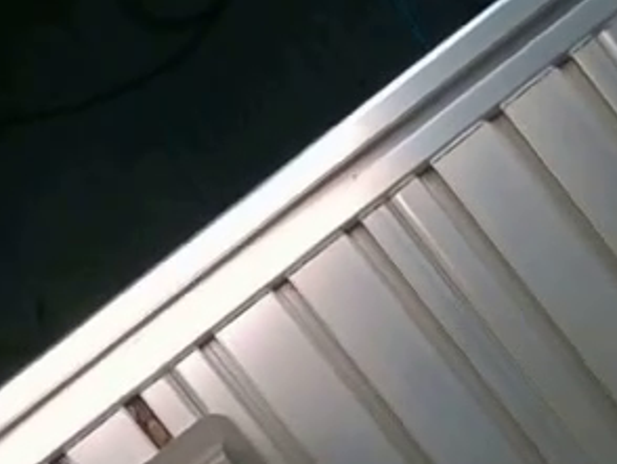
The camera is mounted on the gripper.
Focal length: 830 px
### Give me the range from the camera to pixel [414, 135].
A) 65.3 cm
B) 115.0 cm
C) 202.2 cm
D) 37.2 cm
D

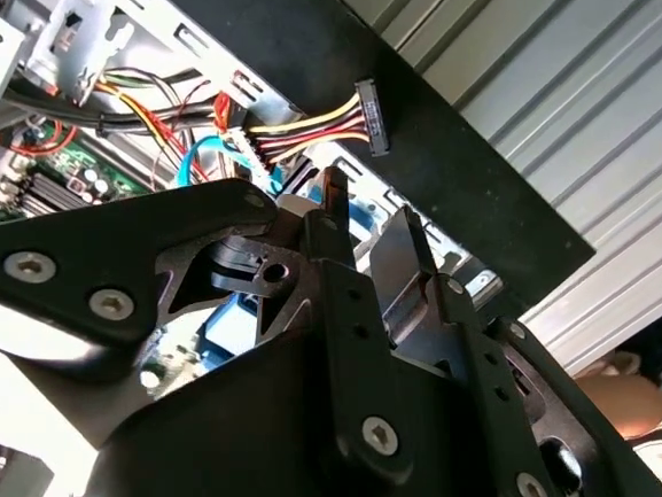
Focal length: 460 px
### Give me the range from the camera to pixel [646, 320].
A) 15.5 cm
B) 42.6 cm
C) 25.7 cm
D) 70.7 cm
B

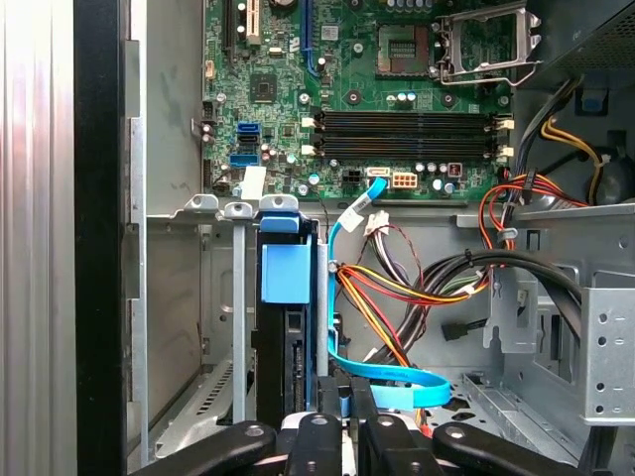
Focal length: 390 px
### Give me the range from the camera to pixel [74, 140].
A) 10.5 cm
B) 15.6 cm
B

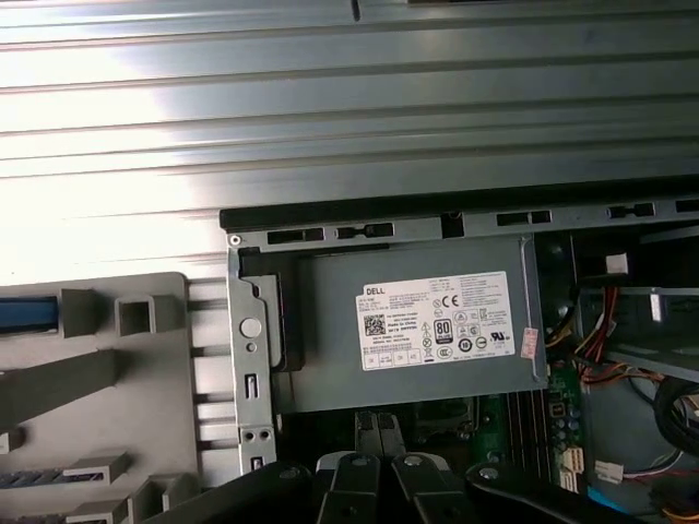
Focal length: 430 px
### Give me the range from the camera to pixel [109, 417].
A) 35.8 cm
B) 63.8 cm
A

